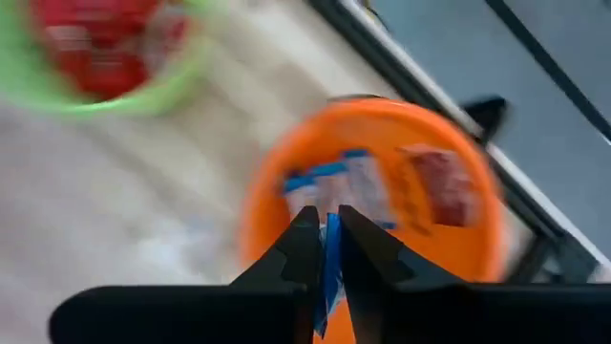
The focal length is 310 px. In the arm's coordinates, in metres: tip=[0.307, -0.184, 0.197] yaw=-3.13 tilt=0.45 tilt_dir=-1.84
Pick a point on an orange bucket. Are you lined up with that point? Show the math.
Orange bucket: pixel (383, 125)
Where the gripper would land: (287, 204)
Offset right in the image: about 0.064 m
Offset up in the image: about 0.062 m
Image right, in the arm's axes = (cos(yaw), sin(yaw)) = (cos(-3.13), sin(-3.13)) = (-1.000, -0.012)
Image up, in the arm's axes = (-sin(yaw), cos(yaw)) = (0.012, -1.000)
Move = offset right * image right + offset up * image up = 0.064 * (-1.000, -0.012) + 0.062 * (0.012, -1.000) = (-0.063, -0.063) m
Target = tip + move = (0.307, -0.184) + (-0.063, -0.063) = (0.244, -0.247) m
Distance to move = sqrt((-0.063)^2 + (-0.063)^2) = 0.089 m
Lined up (within 0.02 m)? 0.089 >= 0.02, so no
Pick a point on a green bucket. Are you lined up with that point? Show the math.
Green bucket: pixel (34, 87)
Where the gripper would land: (287, 204)
Offset right in the image: about -0.165 m
Offset up in the image: about 0.075 m
Image right, in the arm's axes = (cos(yaw), sin(yaw)) = (cos(-3.13), sin(-3.13)) = (-1.000, -0.012)
Image up, in the arm's axes = (-sin(yaw), cos(yaw)) = (0.012, -1.000)
Move = offset right * image right + offset up * image up = -0.165 * (-1.000, -0.012) + 0.075 * (0.012, -1.000) = (0.166, -0.073) m
Target = tip + move = (0.307, -0.184) + (0.166, -0.073) = (0.473, -0.257) m
Distance to move = sqrt(0.166^2 + (-0.073)^2) = 0.181 m
Lined up (within 0.02 m)? 0.181 >= 0.02, so no
